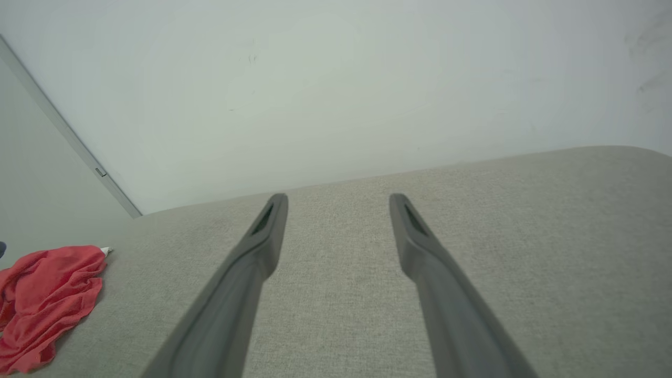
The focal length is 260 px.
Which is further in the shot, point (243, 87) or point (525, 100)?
point (243, 87)

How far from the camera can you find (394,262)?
279 millimetres

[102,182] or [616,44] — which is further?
[102,182]

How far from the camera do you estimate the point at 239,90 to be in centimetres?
59.0

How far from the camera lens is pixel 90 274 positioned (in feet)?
1.311

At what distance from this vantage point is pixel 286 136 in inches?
24.74

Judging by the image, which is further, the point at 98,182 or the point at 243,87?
the point at 98,182

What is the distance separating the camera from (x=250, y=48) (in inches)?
21.18

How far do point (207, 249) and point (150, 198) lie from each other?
0.615m

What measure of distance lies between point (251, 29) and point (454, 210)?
1.687ft

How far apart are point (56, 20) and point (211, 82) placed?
1.391ft

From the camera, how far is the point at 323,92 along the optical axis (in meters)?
0.557

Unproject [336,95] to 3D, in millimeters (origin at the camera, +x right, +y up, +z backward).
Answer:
(5, 198, -555)

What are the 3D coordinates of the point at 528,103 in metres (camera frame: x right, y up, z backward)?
(0.383, 0.165, -0.496)

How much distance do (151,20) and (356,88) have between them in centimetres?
47.2

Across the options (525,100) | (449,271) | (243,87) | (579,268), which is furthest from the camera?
(243,87)

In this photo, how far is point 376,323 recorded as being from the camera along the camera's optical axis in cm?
22.9

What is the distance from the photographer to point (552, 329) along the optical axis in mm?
188

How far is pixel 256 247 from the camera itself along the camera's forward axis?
82 millimetres

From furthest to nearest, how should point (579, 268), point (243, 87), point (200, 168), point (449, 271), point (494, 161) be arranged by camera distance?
point (200, 168), point (243, 87), point (494, 161), point (579, 268), point (449, 271)

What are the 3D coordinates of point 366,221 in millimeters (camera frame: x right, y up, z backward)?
(44, -48, -351)

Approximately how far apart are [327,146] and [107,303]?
1.609 feet

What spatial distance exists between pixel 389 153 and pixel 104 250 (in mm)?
628
